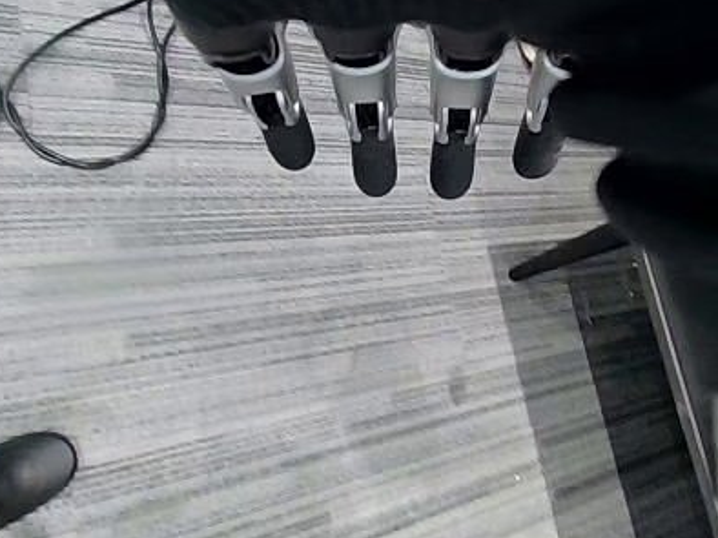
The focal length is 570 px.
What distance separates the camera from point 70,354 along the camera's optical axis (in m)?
0.591

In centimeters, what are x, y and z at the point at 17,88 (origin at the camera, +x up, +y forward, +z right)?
(18.6, 62.8, -34.7)

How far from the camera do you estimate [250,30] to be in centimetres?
9.3

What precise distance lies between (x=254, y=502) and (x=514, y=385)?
1.262ft

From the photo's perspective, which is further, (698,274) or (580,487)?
(580,487)

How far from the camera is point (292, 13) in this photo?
85 mm

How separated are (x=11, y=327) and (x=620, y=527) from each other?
2.761 feet

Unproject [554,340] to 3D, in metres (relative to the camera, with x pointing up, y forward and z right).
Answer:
(-0.111, 0.853, 0.304)

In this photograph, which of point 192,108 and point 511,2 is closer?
point 511,2

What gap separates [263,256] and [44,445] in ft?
0.901

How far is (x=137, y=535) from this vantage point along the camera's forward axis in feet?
1.899

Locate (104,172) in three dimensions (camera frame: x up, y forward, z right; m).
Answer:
(0.102, 0.636, -0.265)

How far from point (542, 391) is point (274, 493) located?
41.1cm

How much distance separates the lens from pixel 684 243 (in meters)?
0.062

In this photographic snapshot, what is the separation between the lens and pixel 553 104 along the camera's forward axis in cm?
7.0

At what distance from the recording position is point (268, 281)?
2.225ft

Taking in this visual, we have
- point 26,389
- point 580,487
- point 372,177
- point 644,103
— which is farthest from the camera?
point 580,487

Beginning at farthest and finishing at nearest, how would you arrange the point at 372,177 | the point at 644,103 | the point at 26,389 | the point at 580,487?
the point at 580,487, the point at 26,389, the point at 372,177, the point at 644,103

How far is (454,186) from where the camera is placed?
0.207 m

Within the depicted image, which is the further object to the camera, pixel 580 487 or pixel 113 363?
pixel 580 487

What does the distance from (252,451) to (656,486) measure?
0.679 meters

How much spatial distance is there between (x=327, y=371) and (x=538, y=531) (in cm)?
38.2

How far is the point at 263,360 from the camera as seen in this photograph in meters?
0.658
